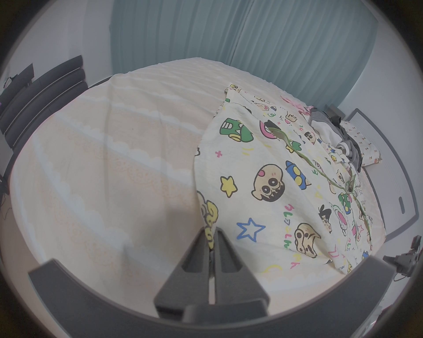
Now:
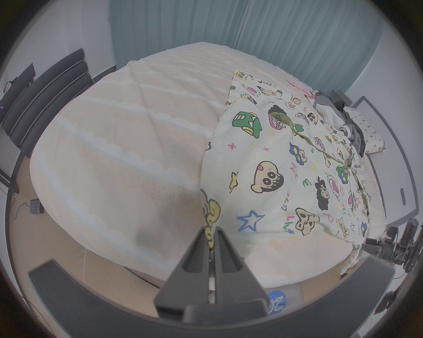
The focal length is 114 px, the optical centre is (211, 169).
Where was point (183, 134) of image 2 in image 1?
[138, 175]
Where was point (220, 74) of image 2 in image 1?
[207, 90]
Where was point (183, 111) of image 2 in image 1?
[147, 139]
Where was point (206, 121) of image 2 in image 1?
[173, 154]
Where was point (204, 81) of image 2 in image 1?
[185, 98]
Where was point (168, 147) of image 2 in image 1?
[115, 194]
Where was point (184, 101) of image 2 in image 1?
[152, 125]
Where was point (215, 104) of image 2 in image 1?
[191, 128]
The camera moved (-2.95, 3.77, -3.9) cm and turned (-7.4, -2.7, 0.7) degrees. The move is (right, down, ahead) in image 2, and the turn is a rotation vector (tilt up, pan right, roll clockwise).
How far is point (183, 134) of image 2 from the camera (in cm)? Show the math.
In image 1: (138, 175)
Lens distortion: too large to triangulate
Depth by eye ~ 13.9 cm
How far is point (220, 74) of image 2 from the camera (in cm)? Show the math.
In image 1: (207, 90)
Lens distortion: too large to triangulate
Depth by eye ~ 27.8 cm
